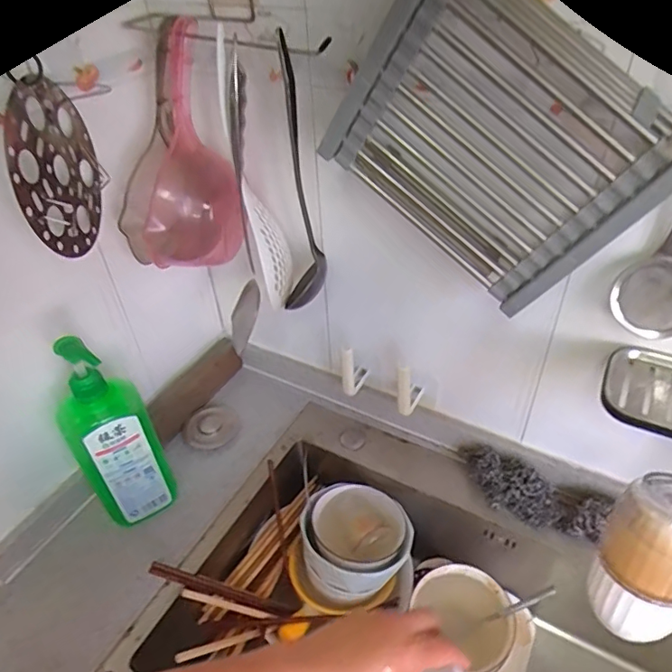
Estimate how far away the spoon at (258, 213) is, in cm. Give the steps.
Opposite edges: (216, 32), (284, 305)
Physical size parallel to the image plane ~ 32.5 cm
Size in the image = sqrt((284 - 216)**2 + (305 - 32)**2) = 281 px
Focal length ~ 530 px
Depth = focal length * physical size / size in the image = 530 * 32.5 / 281 = 61.3 cm
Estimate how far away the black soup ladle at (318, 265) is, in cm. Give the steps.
Opposite edges: (282, 29), (290, 310)
Physical size parallel to the image plane ~ 31.9 cm
Size in the image = sqrt((290 - 282)**2 + (310 - 29)**2) = 281 px
Depth = focal length * physical size / size in the image = 530 * 31.9 / 281 = 60.2 cm
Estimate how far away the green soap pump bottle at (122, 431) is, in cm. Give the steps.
Opposite edges: (65, 335), (148, 518)
Physical size parallel to the image plane ~ 24.0 cm
Size in the image = sqrt((148 - 65)**2 + (518 - 335)**2) = 201 px
Depth = focal length * physical size / size in the image = 530 * 24.0 / 201 = 63.3 cm
